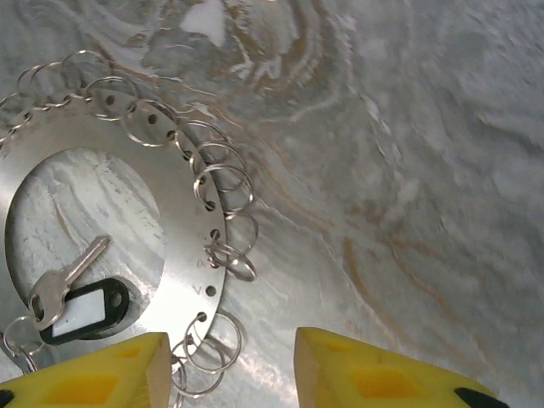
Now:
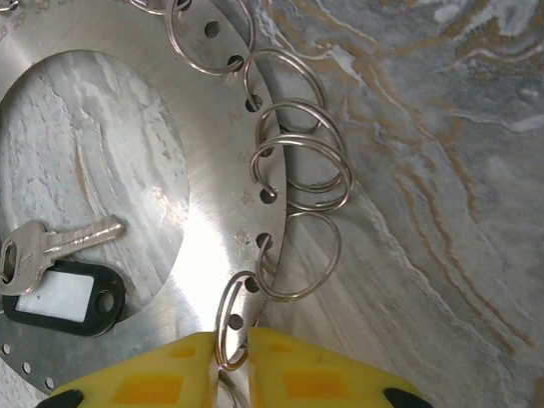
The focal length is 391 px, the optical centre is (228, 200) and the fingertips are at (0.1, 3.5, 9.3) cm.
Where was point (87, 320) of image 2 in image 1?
[107, 316]
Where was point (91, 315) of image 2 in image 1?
[109, 312]
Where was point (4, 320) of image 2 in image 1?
[44, 351]
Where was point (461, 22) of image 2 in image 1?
[252, 77]
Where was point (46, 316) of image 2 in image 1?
[77, 329]
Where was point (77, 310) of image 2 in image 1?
[98, 314]
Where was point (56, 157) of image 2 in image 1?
[42, 217]
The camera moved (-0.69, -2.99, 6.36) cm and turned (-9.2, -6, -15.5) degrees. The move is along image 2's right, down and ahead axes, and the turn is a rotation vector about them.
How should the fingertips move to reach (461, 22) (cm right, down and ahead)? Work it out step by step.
Same point in image 1: (252, 77)
Lens distortion: small
Corrected for the turn = (252, 77) rotated by (9.2, 6, 15.5) degrees = (340, 20)
Parallax in x = 340 - 461 = -121 px
Pixels from centre = 340 - 228 = 112 px
Depth = (focal length · move right - pixels from centre · move ahead) / parallax = (391 · (-0.69) - 112 · 6.36) / (-121) = (-269.79 - 712.32) / (-121) = -982.11 / (-121) = 8.1 cm
Right of the camera = (x - centre x) · depth / focal length = (461 - 228) · 8.1 / 391 = 4.8 cm
Down from the camera = (y - centre y) · depth / focal length = (22 - 200) · 8.1 / 391 = -3.7 cm
Offset = (right, down, depth) - fingertips = (4.8, -3.7, 8.1) - (0.1, 3.5, 9.3) = (4.7, -7.2, -1.2) cm
Is that point where the fingertips would close? no
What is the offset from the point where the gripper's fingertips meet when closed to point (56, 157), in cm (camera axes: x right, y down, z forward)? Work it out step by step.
Same point in image 1: (42, 217)
Lens distortion: small
Corrected for the turn = (42, 217) rotated by (9.2, 6, 15.5) degrees = (98, 112)
Parallax in y = 112 - 157 = -45 px
Pixels from centre = 112 - 200 = -88 px
Depth = (focal length · move down - pixels from centre · move ahead) / parallax = (391 · (-2.99) - (-88) · 6.36) / (-45) = (-1169.09 - (-559.68)) / (-45) = -609.41 / (-45) = 13.5 cm
Right of the camera = (x - centre x) · depth / focal length = (56 - 228) · 13.5 / 391 = -5.9 cm
Down from the camera = (y - centre y) · depth / focal length = (157 - 200) · 13.5 / 391 = -1.5 cm
Offset = (right, down, depth) - fingertips = (-5.9, -1.5, 13.5) - (0.1, 3.5, 9.3) = (-6.0, -5.0, 4.2) cm
Is that point where the fingertips would close? no
